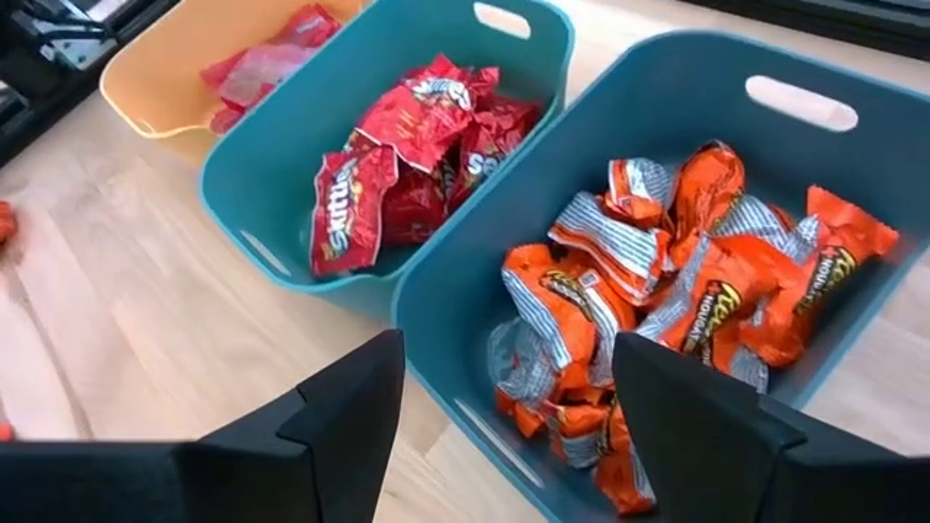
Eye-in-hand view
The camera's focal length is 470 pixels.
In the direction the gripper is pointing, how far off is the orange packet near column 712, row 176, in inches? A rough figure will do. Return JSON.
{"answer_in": 5}
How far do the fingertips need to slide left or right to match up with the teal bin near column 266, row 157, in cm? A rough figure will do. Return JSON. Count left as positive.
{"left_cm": 14}
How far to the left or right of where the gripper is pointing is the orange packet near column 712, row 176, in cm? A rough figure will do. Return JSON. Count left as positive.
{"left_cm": -11}
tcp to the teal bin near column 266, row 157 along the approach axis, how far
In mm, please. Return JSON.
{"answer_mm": 206}
